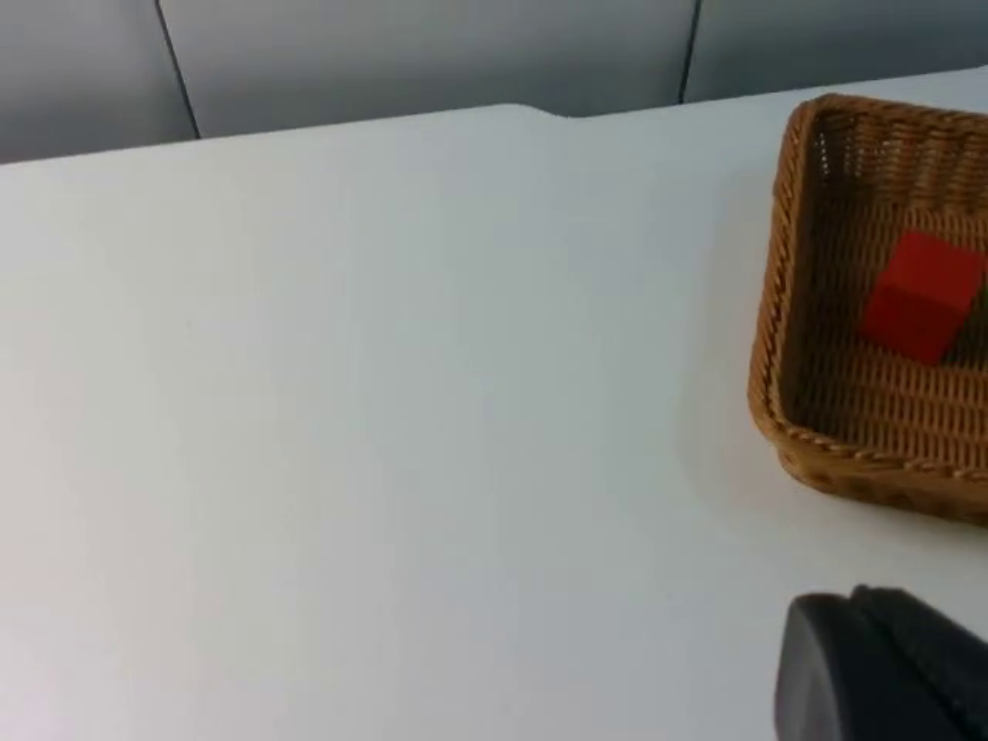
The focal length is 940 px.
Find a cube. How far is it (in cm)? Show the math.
Position in the image: (922, 298)
Edges: (896, 354), (947, 243)
Size in pixels = √((947 - 896)² + (354 - 243)²) = 122 px
Actual size ≈ 6.9 cm
Depth = focal length × actual size / size in pixels = 940 × 6.9 / 122 = 53.2 cm
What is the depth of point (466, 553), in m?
0.498
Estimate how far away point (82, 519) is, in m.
0.514
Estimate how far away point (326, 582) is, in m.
0.489
